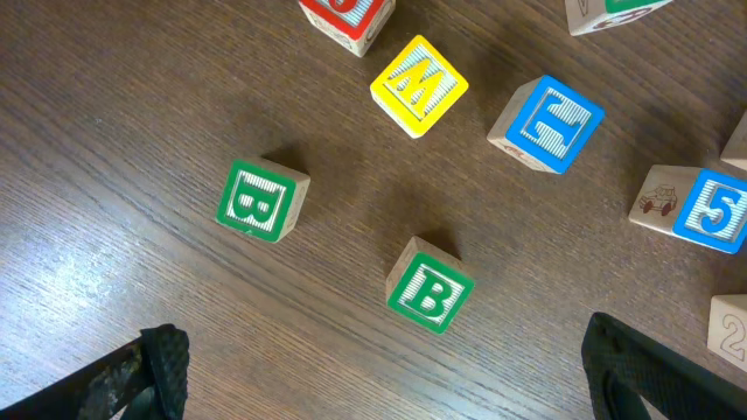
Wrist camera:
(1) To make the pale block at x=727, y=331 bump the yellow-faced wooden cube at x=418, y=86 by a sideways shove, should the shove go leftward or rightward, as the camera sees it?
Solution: Leftward
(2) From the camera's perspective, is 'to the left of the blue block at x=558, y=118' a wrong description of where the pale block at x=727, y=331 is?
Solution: Yes
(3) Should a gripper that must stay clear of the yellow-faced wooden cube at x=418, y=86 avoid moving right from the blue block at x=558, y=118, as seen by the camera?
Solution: No
